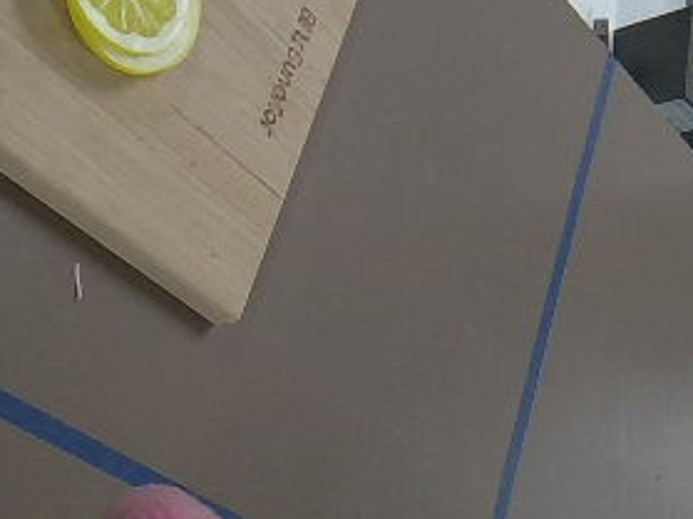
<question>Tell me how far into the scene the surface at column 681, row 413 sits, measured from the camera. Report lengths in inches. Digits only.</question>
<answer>31.4</answer>
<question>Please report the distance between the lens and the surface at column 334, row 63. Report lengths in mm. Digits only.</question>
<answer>563</answer>
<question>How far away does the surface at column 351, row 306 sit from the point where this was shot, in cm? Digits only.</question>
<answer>57.2</answer>
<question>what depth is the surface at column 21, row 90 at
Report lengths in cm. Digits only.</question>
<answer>43.1</answer>
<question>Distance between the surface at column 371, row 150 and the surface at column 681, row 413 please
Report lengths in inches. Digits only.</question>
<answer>13.2</answer>
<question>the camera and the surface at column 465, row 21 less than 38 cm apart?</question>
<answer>No</answer>
